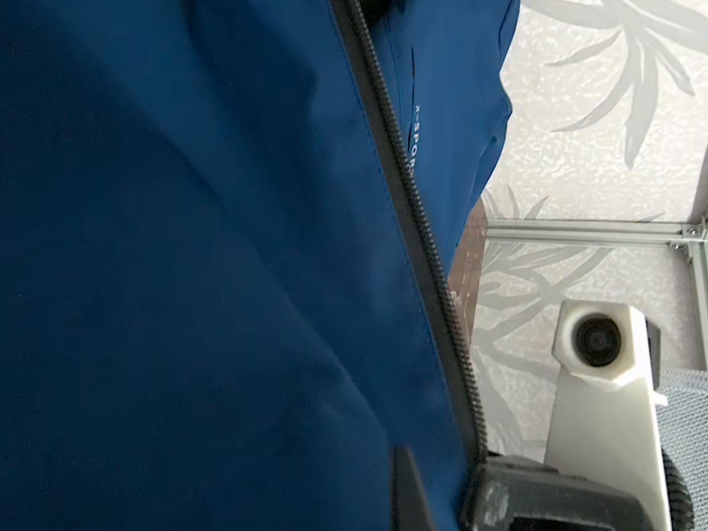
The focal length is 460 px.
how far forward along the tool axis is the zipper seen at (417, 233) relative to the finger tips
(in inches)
1.6 inches
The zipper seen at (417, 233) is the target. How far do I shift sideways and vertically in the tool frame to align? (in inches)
right by 0.4 inches and up by 1.2 inches
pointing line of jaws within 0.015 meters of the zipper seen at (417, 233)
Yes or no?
no
